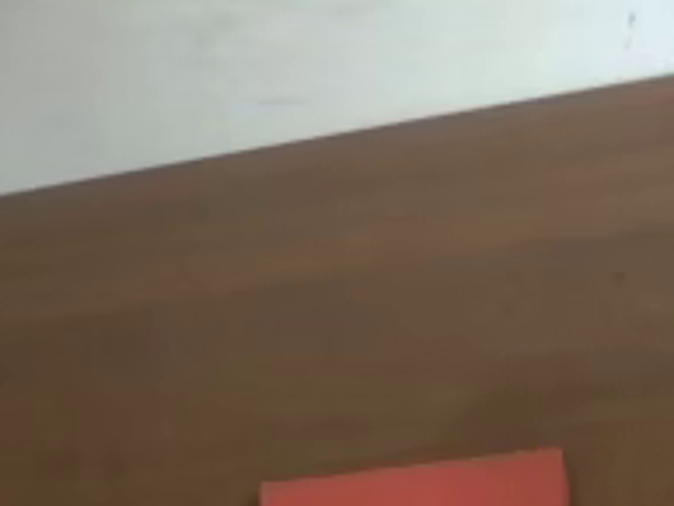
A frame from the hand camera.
the surface at (413,88)/the surface at (431,246) closer to camera ... the surface at (431,246)
the surface at (494,26) depth value ... 60.0 cm
the surface at (375,343) z distance from camera ... 44.3 cm
